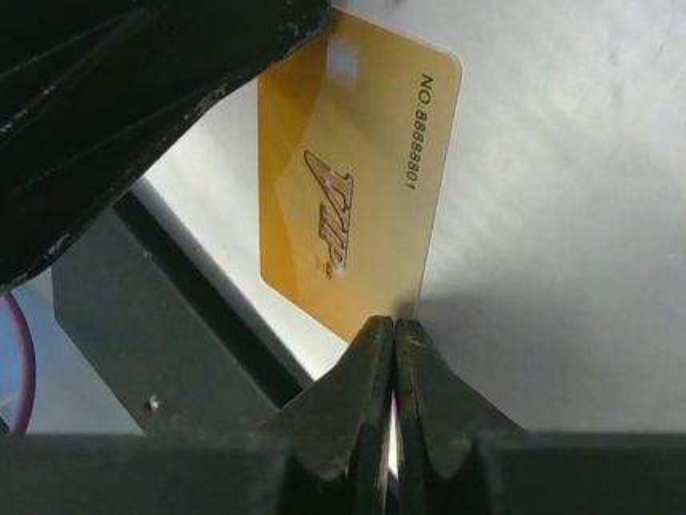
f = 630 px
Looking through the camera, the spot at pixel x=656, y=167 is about 0.09 m away.
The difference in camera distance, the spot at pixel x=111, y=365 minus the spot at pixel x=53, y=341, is -0.07 m.
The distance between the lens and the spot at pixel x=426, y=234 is 0.13 m.
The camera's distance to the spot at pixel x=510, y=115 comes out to 0.11 m.
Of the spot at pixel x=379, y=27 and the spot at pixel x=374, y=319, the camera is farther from the spot at pixel x=374, y=319.
